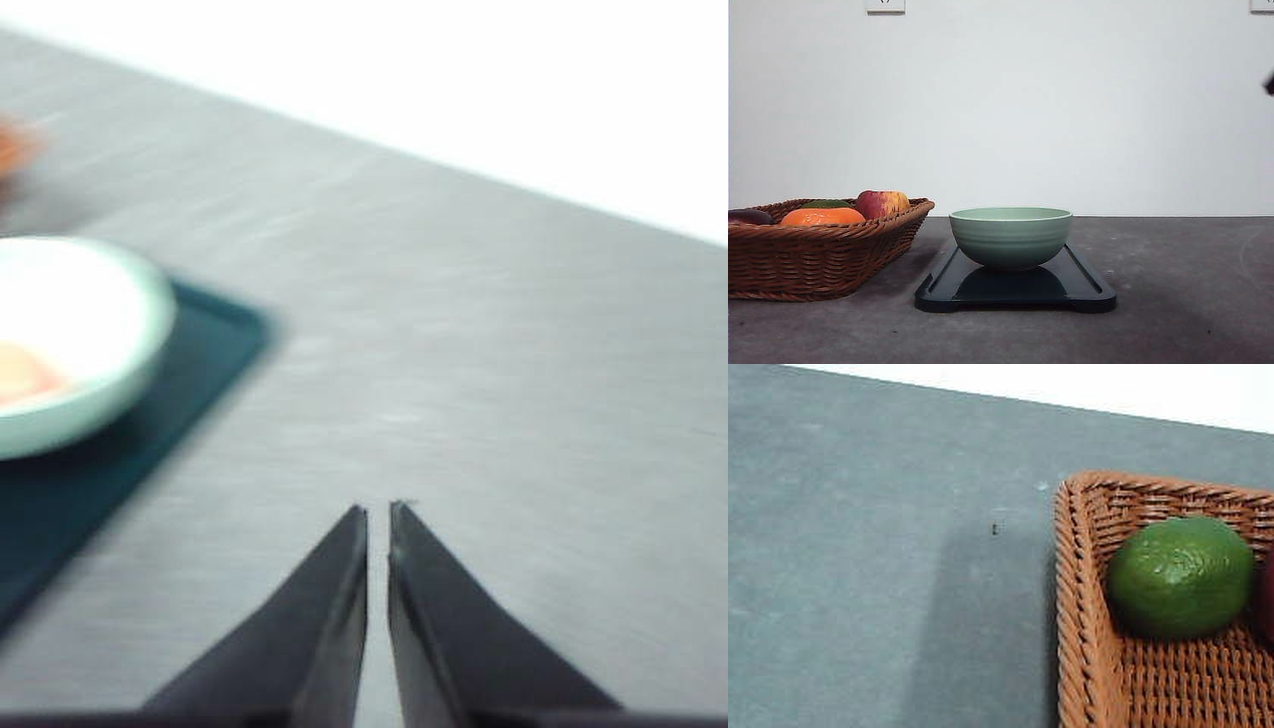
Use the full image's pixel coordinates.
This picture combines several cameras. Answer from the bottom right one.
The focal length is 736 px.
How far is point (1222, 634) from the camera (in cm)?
38.1
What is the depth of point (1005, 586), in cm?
41.8
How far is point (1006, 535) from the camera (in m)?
0.47
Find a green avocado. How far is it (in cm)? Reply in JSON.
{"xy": [1183, 576], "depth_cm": 33.4}
